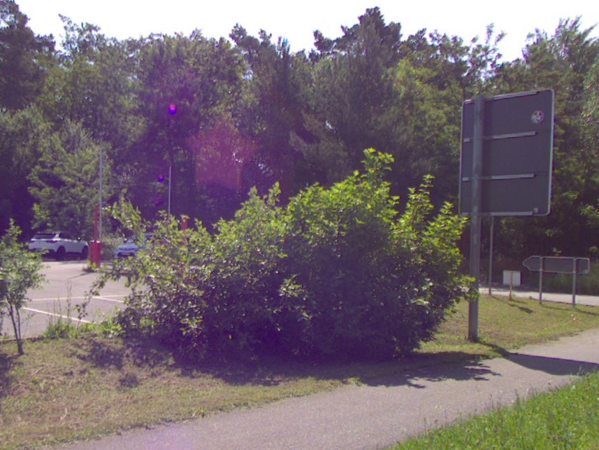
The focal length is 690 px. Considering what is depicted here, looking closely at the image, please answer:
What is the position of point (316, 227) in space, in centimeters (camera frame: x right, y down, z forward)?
(22, 4, 1104)

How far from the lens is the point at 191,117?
39776 mm

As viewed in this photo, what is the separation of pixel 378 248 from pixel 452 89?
103 ft

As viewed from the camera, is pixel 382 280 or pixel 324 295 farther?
pixel 382 280

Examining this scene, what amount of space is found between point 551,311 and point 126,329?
501 inches

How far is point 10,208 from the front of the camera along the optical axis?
42881 millimetres

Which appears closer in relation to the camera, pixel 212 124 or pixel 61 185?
pixel 212 124

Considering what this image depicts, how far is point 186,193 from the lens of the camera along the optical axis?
1563 inches

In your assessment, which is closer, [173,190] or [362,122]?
[362,122]

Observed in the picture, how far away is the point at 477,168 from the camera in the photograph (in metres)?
14.7

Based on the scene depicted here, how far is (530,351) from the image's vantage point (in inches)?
493

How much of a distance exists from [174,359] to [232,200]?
31.5 meters

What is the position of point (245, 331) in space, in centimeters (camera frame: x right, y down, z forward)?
(-90, 170, 1160)

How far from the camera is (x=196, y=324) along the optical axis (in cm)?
966

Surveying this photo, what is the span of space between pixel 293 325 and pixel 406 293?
1.78 meters

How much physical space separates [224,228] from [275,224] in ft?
3.17

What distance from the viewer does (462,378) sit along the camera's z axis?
9.77 metres

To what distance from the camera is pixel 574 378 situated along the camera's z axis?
10039 millimetres

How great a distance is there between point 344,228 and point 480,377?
3.02 meters

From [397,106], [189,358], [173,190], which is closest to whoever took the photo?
[189,358]

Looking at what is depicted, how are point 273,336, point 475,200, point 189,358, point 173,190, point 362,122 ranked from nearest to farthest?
point 189,358, point 273,336, point 475,200, point 362,122, point 173,190

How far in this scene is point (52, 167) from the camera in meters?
47.1

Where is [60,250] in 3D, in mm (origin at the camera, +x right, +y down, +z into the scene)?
(-12628, 1251, 35367)
